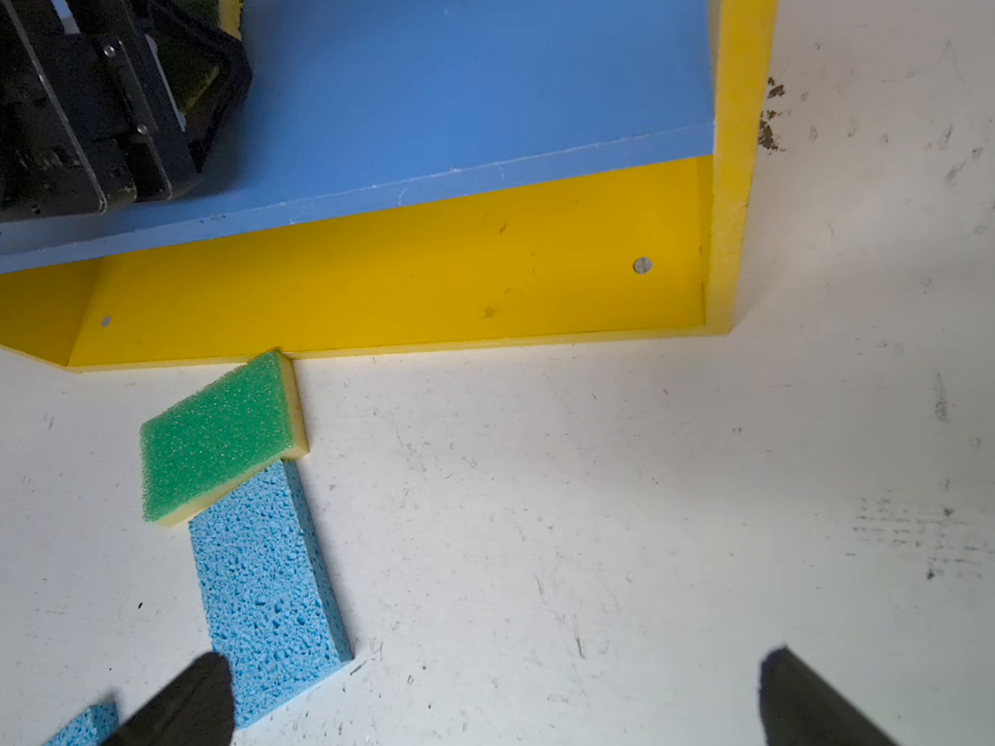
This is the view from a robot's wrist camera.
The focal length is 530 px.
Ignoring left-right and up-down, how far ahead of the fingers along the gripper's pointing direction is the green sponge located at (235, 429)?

Roughly 22.7 cm.

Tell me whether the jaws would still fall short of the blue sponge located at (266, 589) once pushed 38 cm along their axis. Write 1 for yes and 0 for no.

0

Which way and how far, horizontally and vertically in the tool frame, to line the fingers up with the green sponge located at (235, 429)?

Left: 16.4 cm / down: 9.4 cm.

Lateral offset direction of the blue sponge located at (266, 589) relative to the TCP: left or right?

Left.

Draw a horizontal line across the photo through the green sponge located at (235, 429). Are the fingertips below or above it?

Below.

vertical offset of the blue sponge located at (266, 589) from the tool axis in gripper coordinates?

Down: 15.0 cm.

